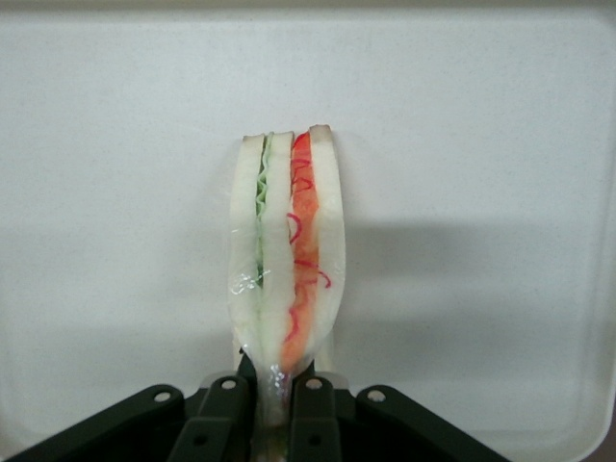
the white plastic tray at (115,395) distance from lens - 23.0 cm.
